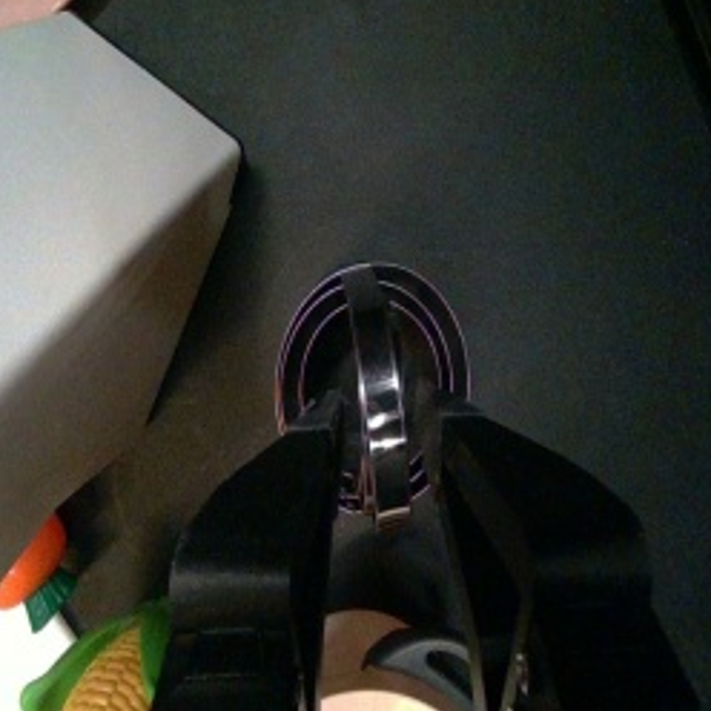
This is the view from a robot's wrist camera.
Pixel (609, 434) — depth? (Unit: centimeters) Number only. -> 20.4
how far between pixel (276, 90) and pixel (359, 133)
(Unit: centimeters) Number only. -> 3.8
From the camera's point of view, how much farther is pixel (448, 64) than pixel (603, 686)? (Unit: centimeters) Number only. -> 12.8
How far away does pixel (359, 133) sit from the point where this was shot? (Unit: centimeters) Number only. -> 19.5
Need depth of pixel (107, 483) from the camera. (Unit: centimeters) Number only. -> 20.8
